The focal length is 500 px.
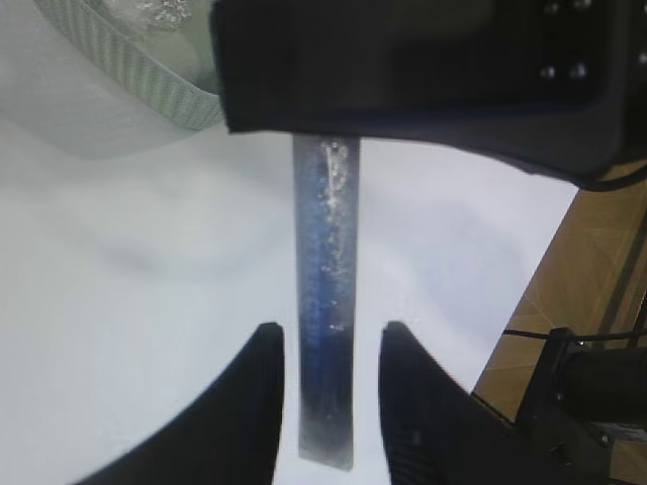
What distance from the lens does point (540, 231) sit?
2.038 feet

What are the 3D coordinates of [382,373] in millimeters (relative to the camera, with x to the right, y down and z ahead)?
(13, 33, 112)

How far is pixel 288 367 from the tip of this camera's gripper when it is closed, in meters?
0.33

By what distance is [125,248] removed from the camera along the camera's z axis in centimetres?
40.3

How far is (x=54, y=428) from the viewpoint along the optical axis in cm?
35.0

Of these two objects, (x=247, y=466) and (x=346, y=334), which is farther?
(x=346, y=334)

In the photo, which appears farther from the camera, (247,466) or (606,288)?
(606,288)

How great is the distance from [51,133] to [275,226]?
0.20 meters

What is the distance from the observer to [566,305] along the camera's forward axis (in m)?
1.86

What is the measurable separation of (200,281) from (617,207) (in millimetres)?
2208

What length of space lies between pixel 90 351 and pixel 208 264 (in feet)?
0.36

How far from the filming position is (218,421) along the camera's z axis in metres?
0.08

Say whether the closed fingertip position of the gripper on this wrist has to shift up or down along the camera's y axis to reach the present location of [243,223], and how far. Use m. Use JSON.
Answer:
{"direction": "up", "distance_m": 0.033}

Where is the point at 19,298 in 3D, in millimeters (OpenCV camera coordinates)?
(-220, 53, 362)

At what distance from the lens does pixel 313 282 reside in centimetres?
10.4

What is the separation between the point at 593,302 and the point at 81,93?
6.563 feet

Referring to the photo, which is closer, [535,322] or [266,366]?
[266,366]

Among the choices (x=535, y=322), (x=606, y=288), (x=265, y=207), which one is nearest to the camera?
(x=265, y=207)

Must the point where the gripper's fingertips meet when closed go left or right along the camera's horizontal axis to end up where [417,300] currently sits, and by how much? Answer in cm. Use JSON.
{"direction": "right", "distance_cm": 9.3}

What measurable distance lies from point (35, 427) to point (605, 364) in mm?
529

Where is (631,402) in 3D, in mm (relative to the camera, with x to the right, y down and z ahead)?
(299, 173, 488)

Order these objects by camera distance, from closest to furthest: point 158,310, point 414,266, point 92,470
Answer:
point 92,470, point 158,310, point 414,266

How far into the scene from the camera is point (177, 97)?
0.39 m

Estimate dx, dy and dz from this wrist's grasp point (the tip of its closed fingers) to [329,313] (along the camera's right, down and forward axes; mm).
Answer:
(-1, -13, -16)

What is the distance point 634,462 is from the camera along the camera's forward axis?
4.937 feet

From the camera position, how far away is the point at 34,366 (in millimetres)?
355

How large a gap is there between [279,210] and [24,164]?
0.686ft
